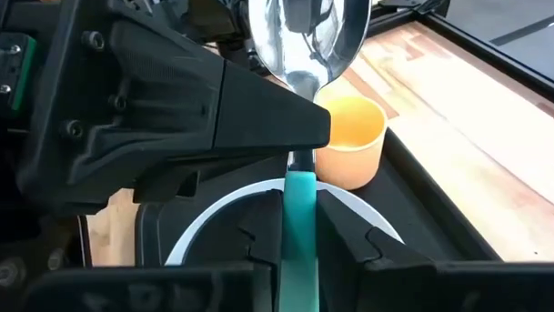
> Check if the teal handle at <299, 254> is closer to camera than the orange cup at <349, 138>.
Yes.
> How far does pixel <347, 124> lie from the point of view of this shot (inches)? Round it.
14 in.
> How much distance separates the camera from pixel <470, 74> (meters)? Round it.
0.47 m.
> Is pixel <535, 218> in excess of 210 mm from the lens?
Yes.
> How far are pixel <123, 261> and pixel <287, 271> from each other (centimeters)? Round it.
35 cm.
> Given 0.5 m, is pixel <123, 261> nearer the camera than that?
Yes.
